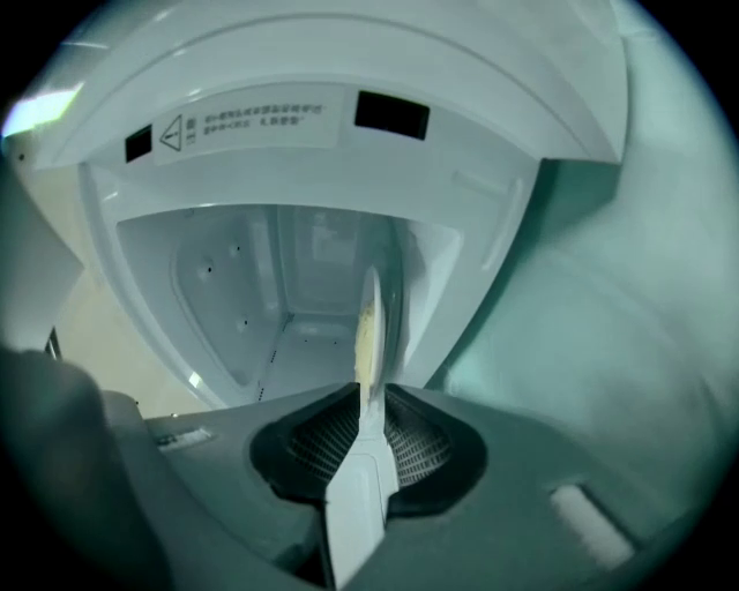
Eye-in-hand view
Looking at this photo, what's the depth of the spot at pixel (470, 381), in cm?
10.7 cm
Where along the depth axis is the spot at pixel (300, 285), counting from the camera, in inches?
13.1 in
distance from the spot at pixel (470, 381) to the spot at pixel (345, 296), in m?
0.286 m
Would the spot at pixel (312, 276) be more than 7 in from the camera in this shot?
yes
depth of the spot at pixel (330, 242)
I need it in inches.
11.3 in
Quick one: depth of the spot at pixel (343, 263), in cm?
31.3 cm
